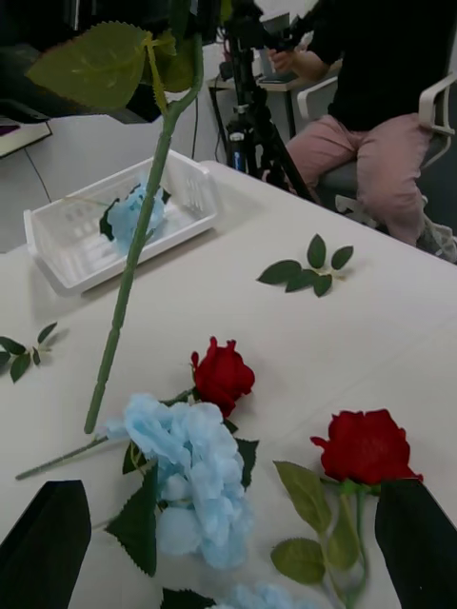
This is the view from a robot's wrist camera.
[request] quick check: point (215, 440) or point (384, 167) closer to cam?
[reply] Point (215, 440)
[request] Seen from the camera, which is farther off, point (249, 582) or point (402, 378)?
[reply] Point (402, 378)
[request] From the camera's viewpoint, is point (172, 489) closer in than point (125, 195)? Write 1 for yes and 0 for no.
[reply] 1
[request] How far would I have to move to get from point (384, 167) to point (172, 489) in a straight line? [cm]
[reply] About 128.8 centimetres
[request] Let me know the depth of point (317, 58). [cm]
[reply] About 127.5 centimetres
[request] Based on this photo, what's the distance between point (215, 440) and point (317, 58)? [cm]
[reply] About 138.7 centimetres
